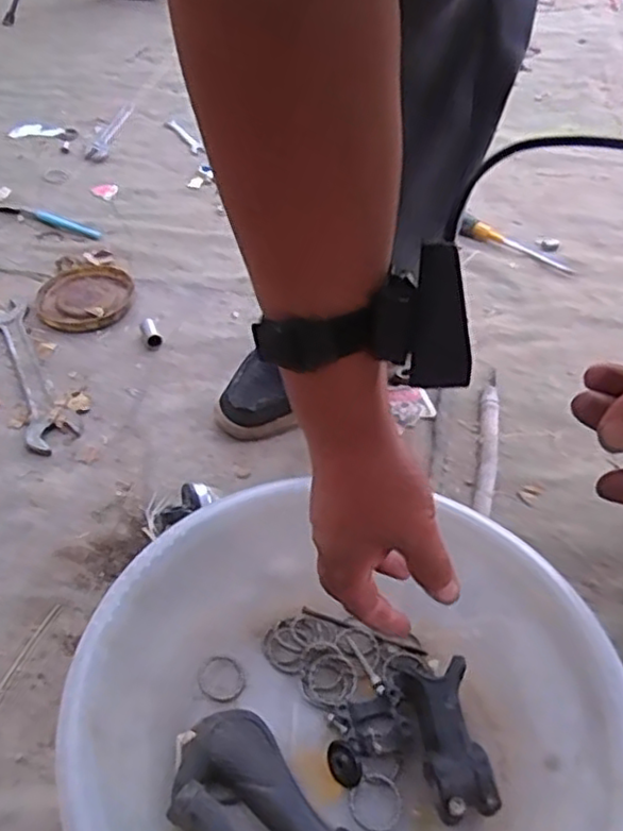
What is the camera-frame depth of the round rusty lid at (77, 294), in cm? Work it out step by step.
Edge pixels: (34, 298), (133, 298)
True size across the view ≈ 12.8 cm
Size in pixels = 133 - 34 = 99 px
Focal length ≈ 700 px
Depth = focal length · true size / size in pixels = 700 · 12.8 / 99 = 90.5 cm
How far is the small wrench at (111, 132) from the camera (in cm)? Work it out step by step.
Edge pixels: (128, 104), (95, 162)
True size across the view ≈ 11.6 cm
Size in pixels = √((128 - 95)² + (162 - 104)²) = 67 px
Depth = focal length · true size / size in pixels = 700 · 11.6 / 67 = 121.2 cm
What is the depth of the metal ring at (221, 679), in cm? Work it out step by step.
Edge pixels: (196, 679), (246, 679)
True size across the view ≈ 3.9 cm
Size in pixels = 246 - 196 = 50 px
Depth = focal length · true size / size in pixels = 700 · 3.9 / 50 = 54.6 cm
